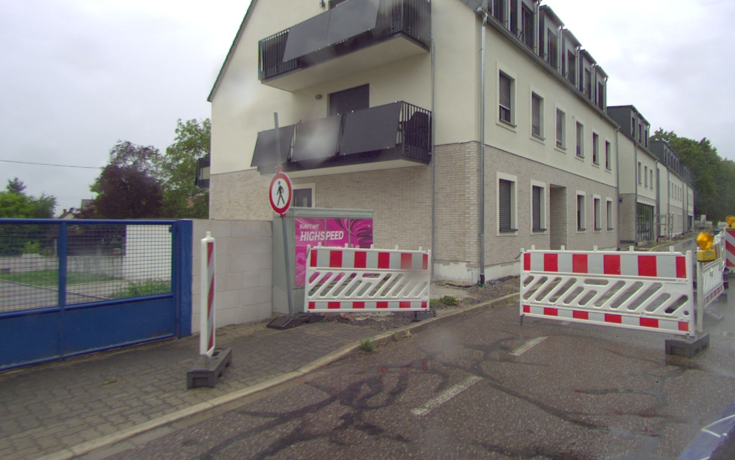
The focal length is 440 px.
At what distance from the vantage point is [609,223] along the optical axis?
21.3 m

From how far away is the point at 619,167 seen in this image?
916 inches

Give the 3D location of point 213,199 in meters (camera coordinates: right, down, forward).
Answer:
(-6.40, -1.21, 18.33)

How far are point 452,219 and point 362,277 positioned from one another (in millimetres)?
4285

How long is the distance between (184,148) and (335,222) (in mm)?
38501

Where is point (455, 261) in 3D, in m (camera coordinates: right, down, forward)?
(2.19, 0.75, 11.09)

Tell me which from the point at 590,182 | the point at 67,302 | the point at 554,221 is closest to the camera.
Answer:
the point at 67,302

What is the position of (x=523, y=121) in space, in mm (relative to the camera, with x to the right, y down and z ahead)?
(4670, -3099, 13199)

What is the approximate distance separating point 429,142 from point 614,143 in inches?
612

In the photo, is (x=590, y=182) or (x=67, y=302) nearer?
(x=67, y=302)

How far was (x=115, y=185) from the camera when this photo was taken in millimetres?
36126

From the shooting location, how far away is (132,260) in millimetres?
5448

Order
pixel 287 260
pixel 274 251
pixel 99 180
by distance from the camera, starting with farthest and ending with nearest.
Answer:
1. pixel 99 180
2. pixel 274 251
3. pixel 287 260

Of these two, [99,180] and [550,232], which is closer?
[550,232]

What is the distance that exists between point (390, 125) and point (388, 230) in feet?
10.1

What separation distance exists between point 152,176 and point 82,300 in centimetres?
3136

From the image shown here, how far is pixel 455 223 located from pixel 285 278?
5.59 m

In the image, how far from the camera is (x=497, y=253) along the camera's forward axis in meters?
11.6

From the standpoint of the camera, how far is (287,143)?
12909 millimetres

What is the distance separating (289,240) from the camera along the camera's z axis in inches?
269

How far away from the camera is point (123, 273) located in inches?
214

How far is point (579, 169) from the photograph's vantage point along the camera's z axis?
1756 centimetres

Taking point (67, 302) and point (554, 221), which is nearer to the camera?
point (67, 302)
